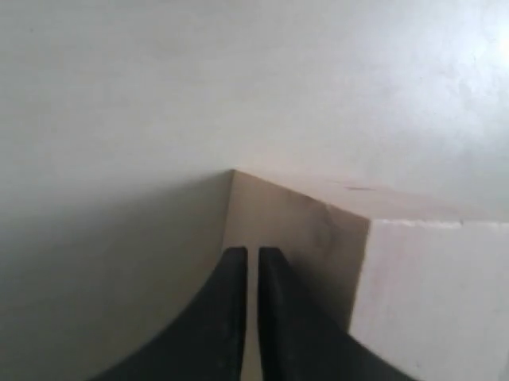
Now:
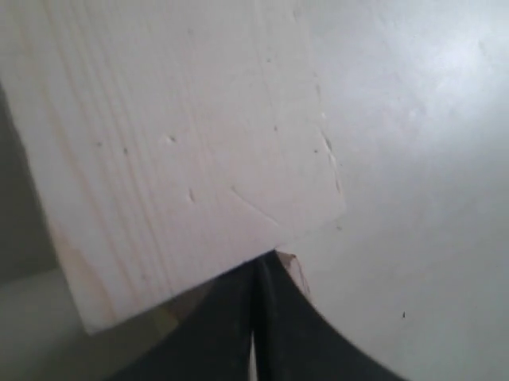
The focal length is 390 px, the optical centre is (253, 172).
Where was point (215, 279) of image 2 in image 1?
on the gripper
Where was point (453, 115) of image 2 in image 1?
out of view
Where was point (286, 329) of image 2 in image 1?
on the gripper
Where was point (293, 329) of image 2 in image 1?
on the gripper
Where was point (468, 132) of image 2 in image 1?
out of view
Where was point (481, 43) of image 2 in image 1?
out of view
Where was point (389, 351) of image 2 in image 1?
out of view
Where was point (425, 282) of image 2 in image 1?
out of view
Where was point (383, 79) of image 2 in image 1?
out of view
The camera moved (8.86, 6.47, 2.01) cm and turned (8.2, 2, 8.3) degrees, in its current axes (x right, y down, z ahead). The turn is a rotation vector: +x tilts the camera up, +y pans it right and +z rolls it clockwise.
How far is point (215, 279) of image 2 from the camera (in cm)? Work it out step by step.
Same point in image 1: it moves with the camera, so can't triangulate
Depth ≈ 9.5 cm
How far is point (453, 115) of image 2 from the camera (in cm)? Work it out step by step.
Same point in image 1: out of view, so can't triangulate
Depth ≈ 28.7 cm
